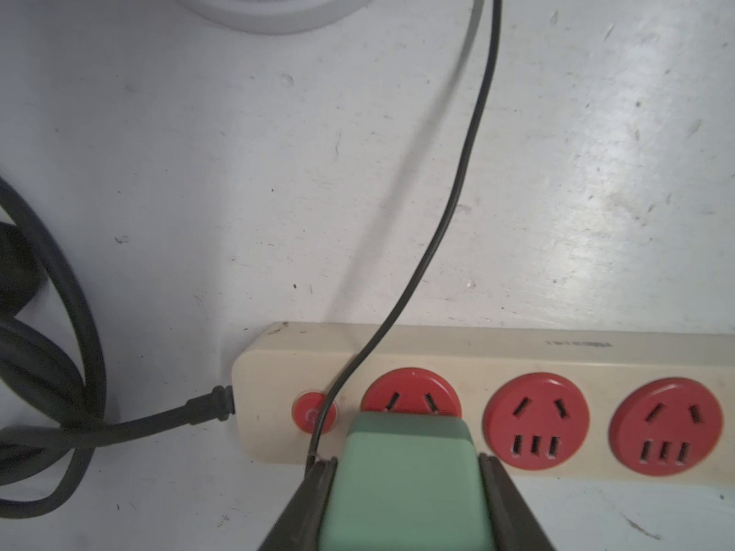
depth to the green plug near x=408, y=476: 77 millimeters.
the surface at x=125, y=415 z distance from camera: 147 millimeters.
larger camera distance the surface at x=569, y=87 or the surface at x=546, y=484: The surface at x=546, y=484.
